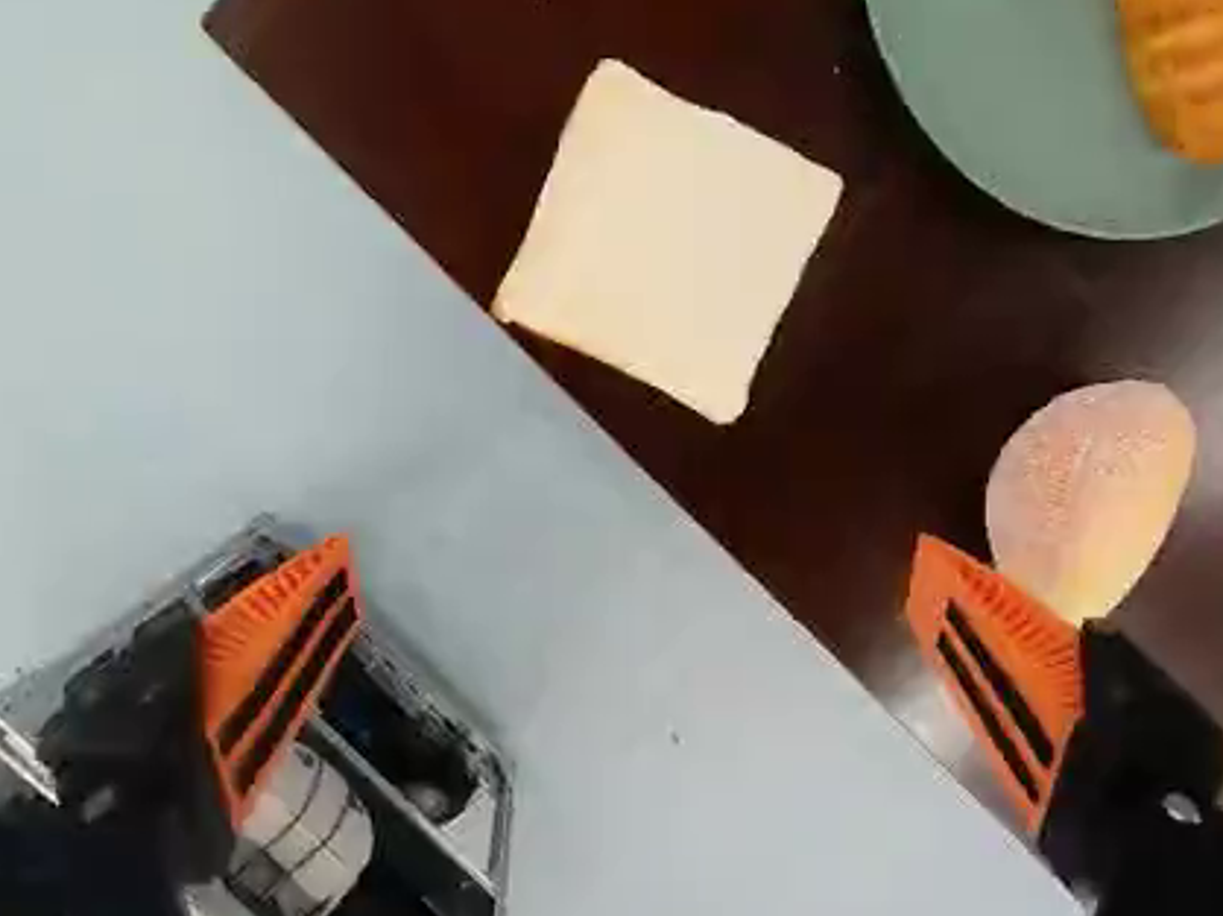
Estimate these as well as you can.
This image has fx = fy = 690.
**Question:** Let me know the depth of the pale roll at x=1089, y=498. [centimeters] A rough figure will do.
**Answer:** about 28cm

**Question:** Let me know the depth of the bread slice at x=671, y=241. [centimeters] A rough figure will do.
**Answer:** about 28cm

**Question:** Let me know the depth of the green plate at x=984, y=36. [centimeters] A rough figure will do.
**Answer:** about 30cm

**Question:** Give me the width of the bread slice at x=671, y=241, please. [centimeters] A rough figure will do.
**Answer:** about 11cm

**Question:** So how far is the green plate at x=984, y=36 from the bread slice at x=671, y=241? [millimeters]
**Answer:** about 163mm

